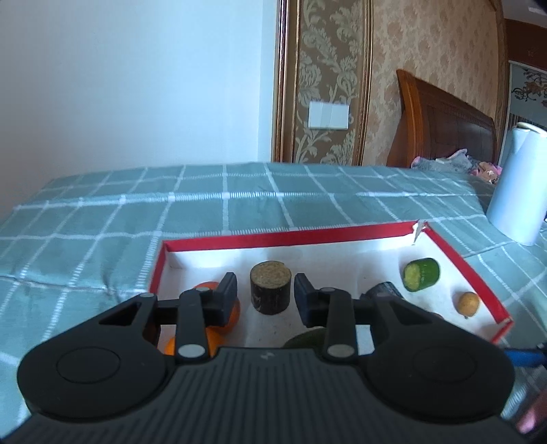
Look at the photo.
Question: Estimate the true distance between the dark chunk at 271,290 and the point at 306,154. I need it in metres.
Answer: 0.710 m

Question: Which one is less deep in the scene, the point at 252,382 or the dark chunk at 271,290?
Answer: the point at 252,382

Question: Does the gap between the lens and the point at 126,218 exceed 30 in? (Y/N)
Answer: N

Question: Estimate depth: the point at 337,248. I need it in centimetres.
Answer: 27.7 cm

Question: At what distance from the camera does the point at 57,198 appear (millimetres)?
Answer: 382 mm

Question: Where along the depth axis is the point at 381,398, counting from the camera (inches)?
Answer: 1.6 in

